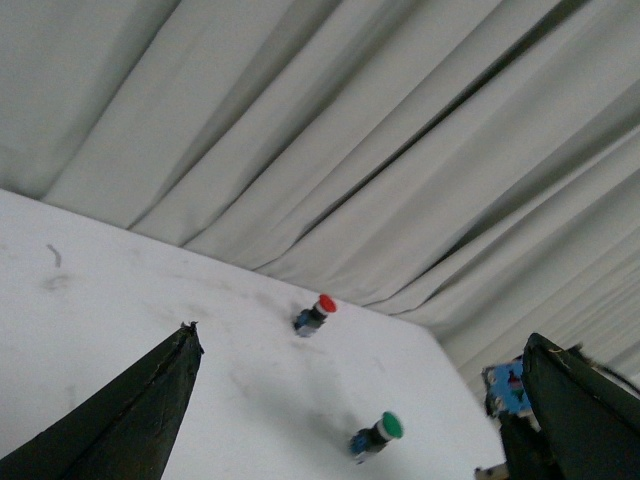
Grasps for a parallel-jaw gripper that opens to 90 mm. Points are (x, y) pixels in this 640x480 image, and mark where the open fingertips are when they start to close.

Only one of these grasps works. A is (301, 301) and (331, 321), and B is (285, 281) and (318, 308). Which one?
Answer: A

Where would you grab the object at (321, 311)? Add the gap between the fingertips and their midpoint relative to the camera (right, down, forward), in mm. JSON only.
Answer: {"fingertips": [[305, 302], [327, 326]], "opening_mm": 55, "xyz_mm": [-8, 115, 667]}

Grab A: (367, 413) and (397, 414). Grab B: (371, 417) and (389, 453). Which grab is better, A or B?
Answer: B

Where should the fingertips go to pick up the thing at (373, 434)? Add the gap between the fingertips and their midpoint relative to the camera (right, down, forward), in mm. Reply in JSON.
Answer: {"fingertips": [[366, 416], [391, 455]], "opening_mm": 57, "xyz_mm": [79, 260, 544]}

